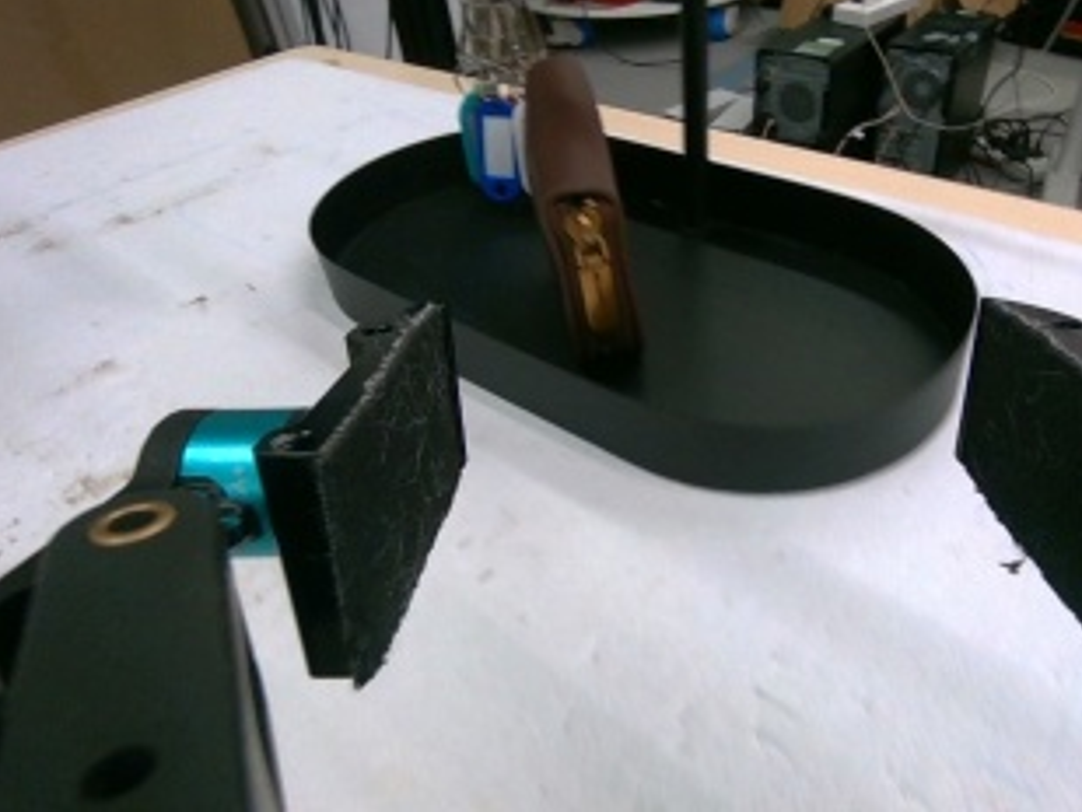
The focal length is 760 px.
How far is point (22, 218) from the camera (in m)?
0.423
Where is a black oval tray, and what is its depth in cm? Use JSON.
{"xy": [807, 299], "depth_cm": 31.8}
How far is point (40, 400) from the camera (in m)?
0.296
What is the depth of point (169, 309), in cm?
34.1
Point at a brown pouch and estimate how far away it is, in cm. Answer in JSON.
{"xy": [572, 173], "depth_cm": 23.4}
